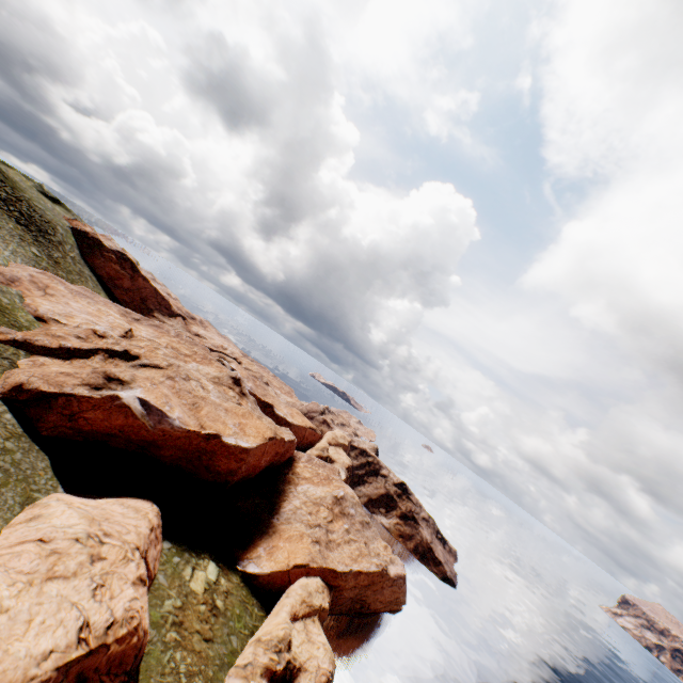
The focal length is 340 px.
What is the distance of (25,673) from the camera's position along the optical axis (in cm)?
1412

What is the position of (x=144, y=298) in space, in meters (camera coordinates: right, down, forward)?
(-40.94, -8.99, 71.00)

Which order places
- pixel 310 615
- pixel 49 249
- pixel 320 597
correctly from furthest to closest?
pixel 49 249 → pixel 320 597 → pixel 310 615

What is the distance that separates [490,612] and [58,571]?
82775mm

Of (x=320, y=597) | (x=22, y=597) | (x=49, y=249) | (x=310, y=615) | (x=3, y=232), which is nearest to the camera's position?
(x=22, y=597)

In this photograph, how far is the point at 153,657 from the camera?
21.3 metres

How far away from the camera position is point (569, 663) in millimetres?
73062

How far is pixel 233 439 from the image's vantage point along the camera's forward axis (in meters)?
39.4

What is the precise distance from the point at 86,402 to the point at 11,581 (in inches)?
578

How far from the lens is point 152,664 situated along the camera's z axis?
20969 mm

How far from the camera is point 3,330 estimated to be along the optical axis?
31.2m

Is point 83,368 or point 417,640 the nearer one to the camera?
point 83,368

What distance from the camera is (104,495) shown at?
91.7 ft

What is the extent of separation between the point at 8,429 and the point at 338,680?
36.8m

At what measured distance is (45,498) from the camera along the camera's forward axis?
925 inches

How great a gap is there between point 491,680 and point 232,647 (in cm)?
4481

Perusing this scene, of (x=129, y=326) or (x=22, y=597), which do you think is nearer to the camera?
(x=22, y=597)

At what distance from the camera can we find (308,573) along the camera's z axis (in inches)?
1446

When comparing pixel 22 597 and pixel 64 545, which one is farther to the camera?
pixel 64 545

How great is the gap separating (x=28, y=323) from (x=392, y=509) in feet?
241

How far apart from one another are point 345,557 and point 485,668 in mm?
32051

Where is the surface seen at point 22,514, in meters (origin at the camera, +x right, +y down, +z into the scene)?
(-20.00, 10.89, 21.44)

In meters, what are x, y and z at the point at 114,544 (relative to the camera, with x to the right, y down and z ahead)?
(-14.50, 12.99, 21.83)
